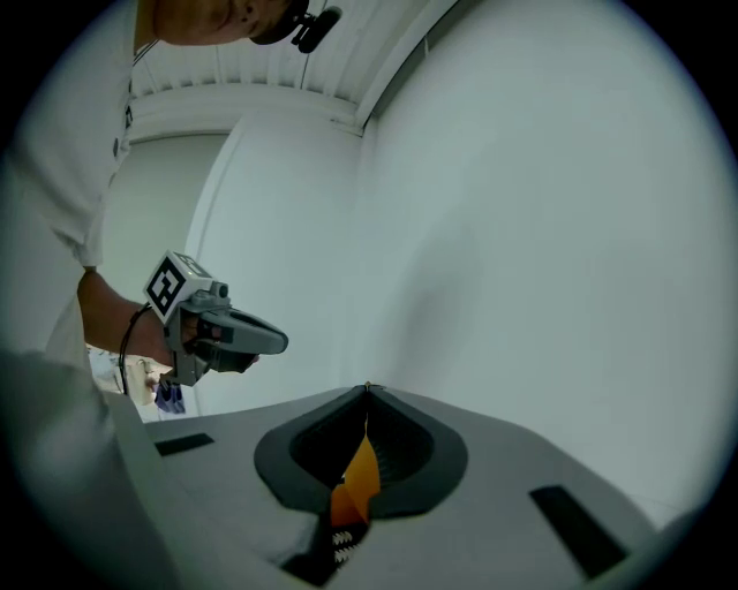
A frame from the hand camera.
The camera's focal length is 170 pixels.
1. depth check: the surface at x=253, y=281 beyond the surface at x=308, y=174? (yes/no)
No.
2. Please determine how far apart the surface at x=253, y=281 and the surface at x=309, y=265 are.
Just about 36.2cm.
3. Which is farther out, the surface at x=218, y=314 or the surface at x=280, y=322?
I think the surface at x=280, y=322.
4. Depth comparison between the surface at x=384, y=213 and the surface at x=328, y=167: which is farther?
The surface at x=328, y=167, by depth.
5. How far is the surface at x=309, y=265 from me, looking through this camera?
About 107.0cm from the camera.
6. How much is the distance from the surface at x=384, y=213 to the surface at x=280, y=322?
Straight line: 86.2cm.
